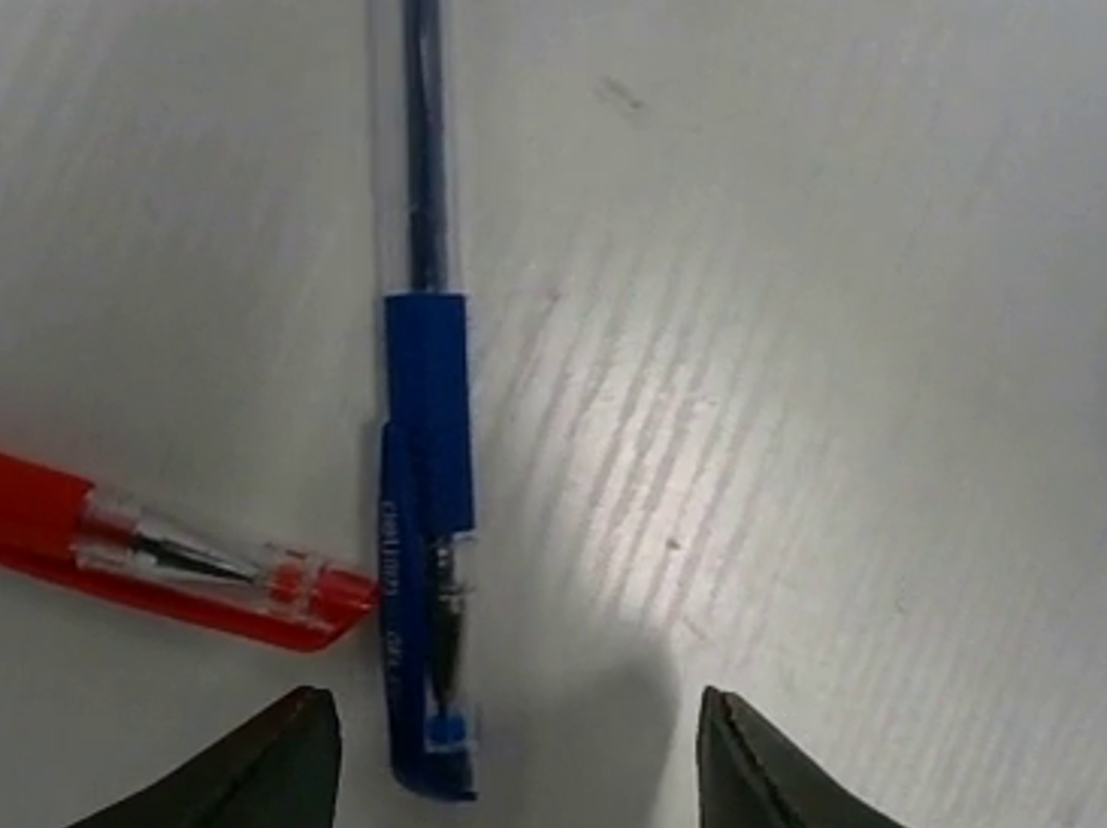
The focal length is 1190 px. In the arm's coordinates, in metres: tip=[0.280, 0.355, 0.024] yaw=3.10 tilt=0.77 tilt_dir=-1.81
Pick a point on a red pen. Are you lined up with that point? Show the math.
Red pen: pixel (28, 518)
Spot straight below the gripper: (501, 701)
Gap right in the image ≈ -0.057 m
Gap up in the image ≈ 0.026 m
Image right, in the arm's axes = (cos(yaw), sin(yaw)) = (cos(3.10), sin(3.10)) = (-0.999, 0.042)
Image up, in the arm's axes = (-sin(yaw), cos(yaw)) = (-0.042, -0.999)
Move = gap right × image right + gap up × image up = -0.057 × (-0.999, 0.042) + 0.026 × (-0.042, -0.999) = (0.056, -0.028) m
Target = tip + move = (0.280, 0.355) + (0.056, -0.028) = (0.336, 0.327) m
Length of the move = √(0.056² + (-0.028)²) = 0.063 m
Lined up (within 0.02 m)? 0.063 ≥ 0.02, so no
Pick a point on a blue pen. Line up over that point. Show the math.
Blue pen: pixel (424, 312)
Spot straight below the gripper: (501, 701)
Gap right in the image ≈ -0.010 m
Gap up in the image ≈ 0.051 m
Image right, in the arm's axes = (cos(yaw), sin(yaw)) = (cos(3.10), sin(3.10)) = (-0.999, 0.042)
Image up, in the arm's axes = (-sin(yaw), cos(yaw)) = (-0.042, -0.999)
Move = gap right × image right + gap up × image up = -0.010 × (-0.999, 0.042) + 0.051 × (-0.042, -0.999) = (0.008, -0.051) m
Target = tip + move = (0.280, 0.355) + (0.008, -0.051) = (0.288, 0.304) m
Length of the move = √(0.008² + (-0.051)²) = 0.052 m
Lined up before moving (within 0.02 m)? 0.052 ≥ 0.02, so no
